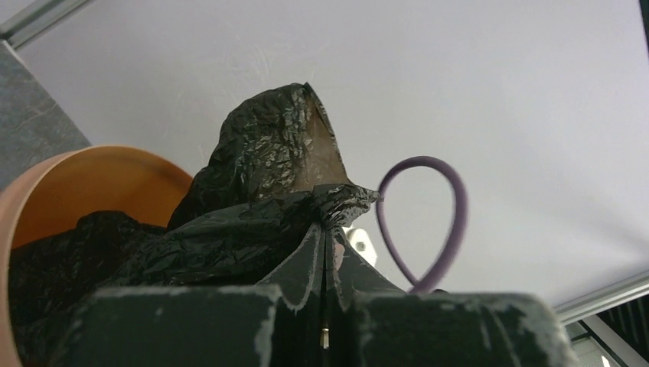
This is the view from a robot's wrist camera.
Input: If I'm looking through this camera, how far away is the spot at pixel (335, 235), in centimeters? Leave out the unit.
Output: 11.9
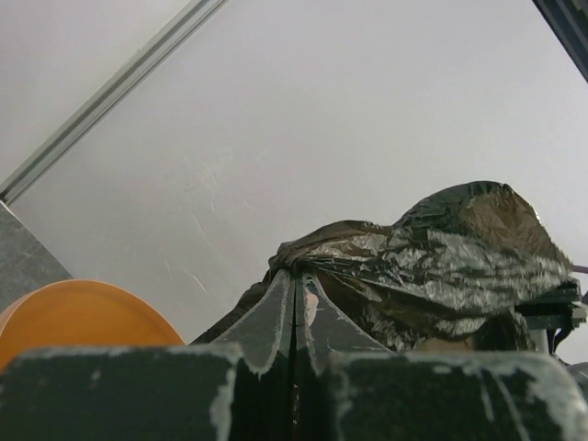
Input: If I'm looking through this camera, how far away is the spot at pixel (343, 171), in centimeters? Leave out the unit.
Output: 71.7
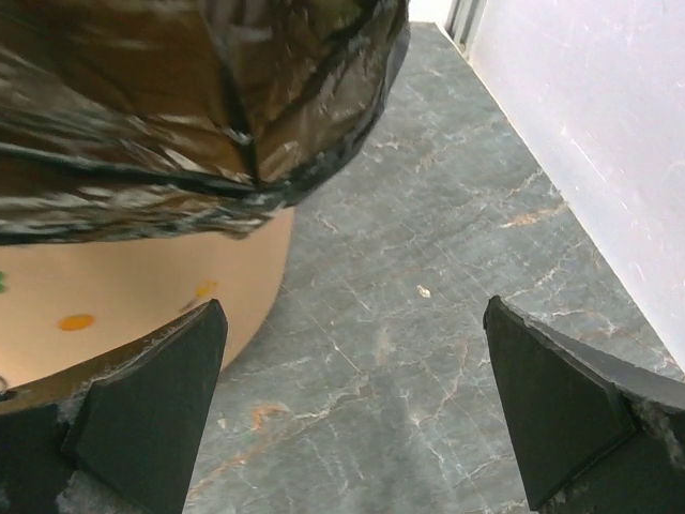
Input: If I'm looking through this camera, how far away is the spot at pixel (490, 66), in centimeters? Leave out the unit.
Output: 54.3
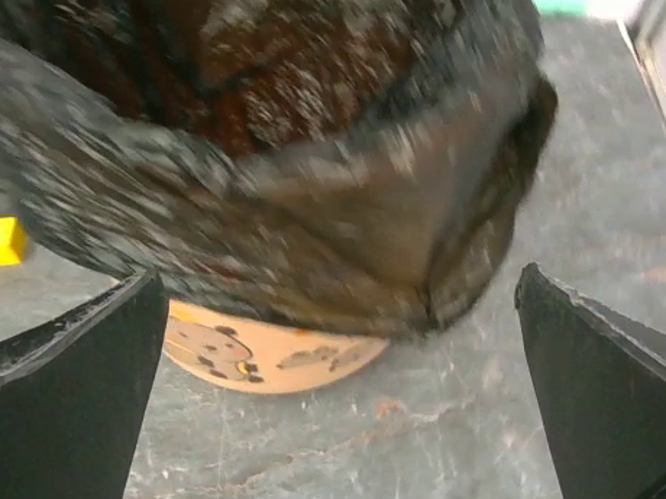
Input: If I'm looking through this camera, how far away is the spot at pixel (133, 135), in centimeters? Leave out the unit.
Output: 19.7
